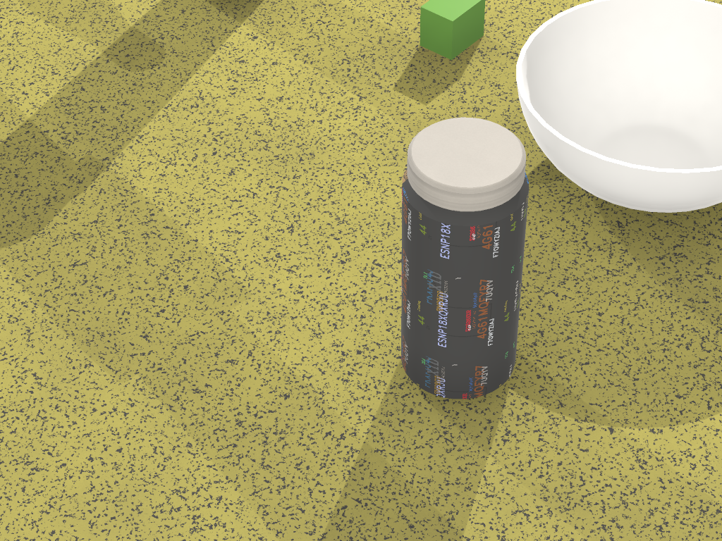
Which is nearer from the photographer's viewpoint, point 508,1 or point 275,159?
point 275,159

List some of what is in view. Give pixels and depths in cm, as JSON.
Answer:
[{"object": "bowl", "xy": [630, 100], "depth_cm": 100.1}]

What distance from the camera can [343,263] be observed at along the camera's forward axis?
91.1 cm

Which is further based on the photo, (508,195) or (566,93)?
(566,93)

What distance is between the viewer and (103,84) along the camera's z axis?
3.404 feet

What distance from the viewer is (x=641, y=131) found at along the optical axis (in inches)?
38.91

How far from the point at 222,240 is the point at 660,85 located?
11.75 inches

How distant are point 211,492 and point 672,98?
0.407 m

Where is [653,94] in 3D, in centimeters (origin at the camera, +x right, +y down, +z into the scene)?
(18.6, -11.2, 100.1)

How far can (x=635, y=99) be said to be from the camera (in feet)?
3.283

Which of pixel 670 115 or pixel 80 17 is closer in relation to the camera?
pixel 670 115

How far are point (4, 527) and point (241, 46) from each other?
1.353 feet

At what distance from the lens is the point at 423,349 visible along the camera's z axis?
2.659 ft

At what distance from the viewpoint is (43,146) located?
0.992 m

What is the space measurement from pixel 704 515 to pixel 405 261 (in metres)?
0.193

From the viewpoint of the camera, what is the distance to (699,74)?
0.994 metres

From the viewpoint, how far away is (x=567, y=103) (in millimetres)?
984

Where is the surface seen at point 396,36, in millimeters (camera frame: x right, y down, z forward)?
(24, -159, 1072)
